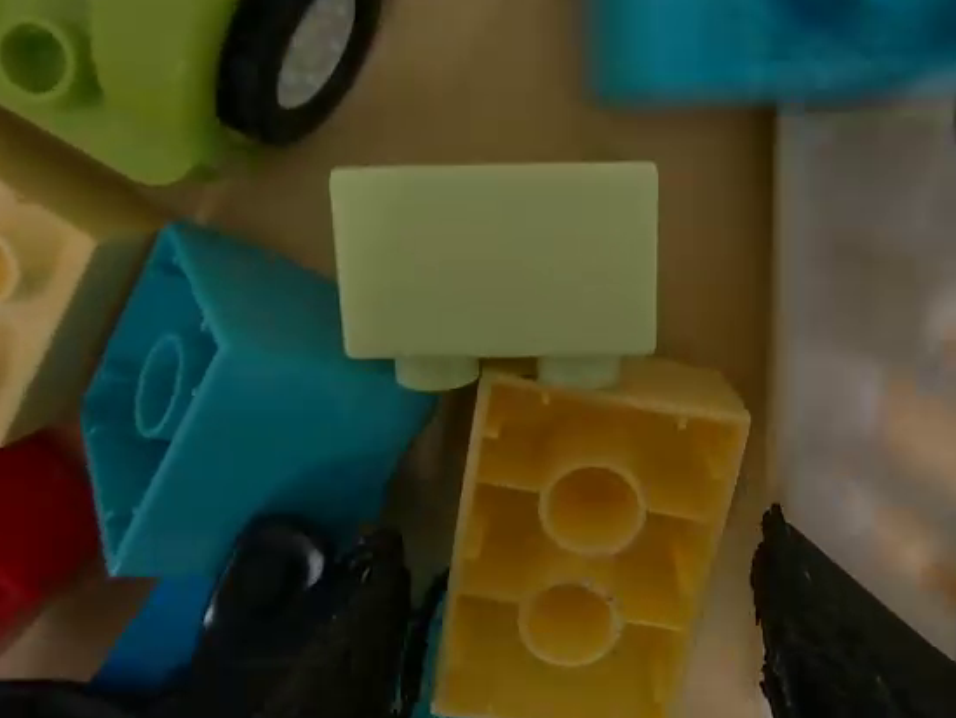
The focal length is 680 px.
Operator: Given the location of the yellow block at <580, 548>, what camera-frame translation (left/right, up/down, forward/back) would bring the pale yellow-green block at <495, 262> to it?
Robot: 0.9 centimetres right, 3.3 centimetres down and 1.4 centimetres forward.
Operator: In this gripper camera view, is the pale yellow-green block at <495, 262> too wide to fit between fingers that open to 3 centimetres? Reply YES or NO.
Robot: NO.
